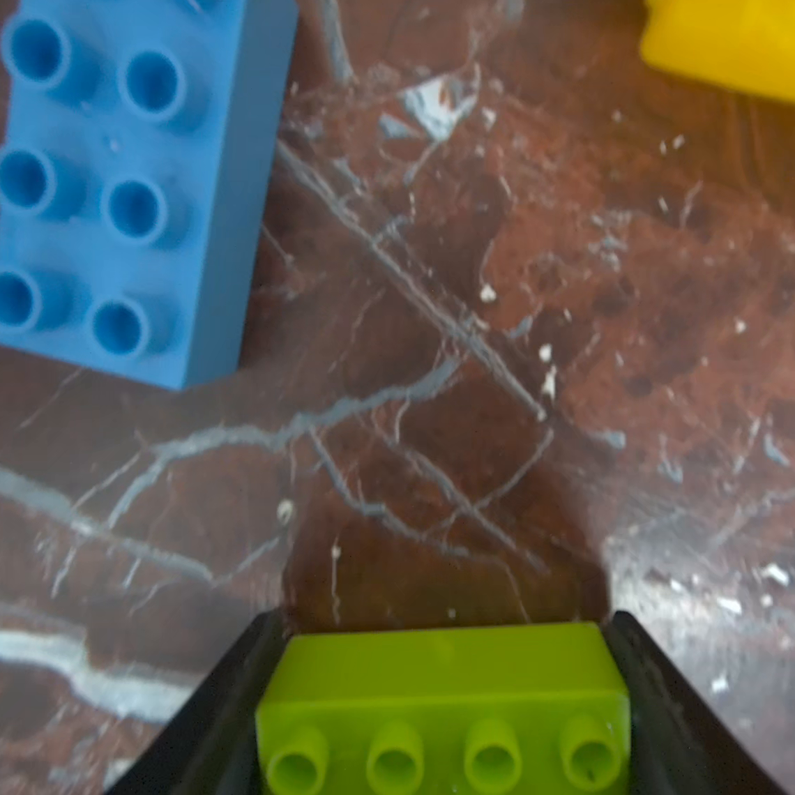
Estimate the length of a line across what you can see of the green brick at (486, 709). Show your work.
True size ≈ 5.9 cm
Opposite edges: (257, 709), (629, 709)
Apparent size = 629 − 257 = 372 px
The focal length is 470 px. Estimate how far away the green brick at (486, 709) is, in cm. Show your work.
Distance = focal length × true size ÷ apparent size = 470 × 5.9 ÷ 372 = 7.5 cm
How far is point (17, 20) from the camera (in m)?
0.06
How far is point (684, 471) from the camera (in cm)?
9.4
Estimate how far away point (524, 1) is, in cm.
8.3
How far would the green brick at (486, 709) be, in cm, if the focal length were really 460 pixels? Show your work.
Distance = focal length × true size ÷ apparent size = 460 × 5.9 ÷ 372 = 7.3 cm
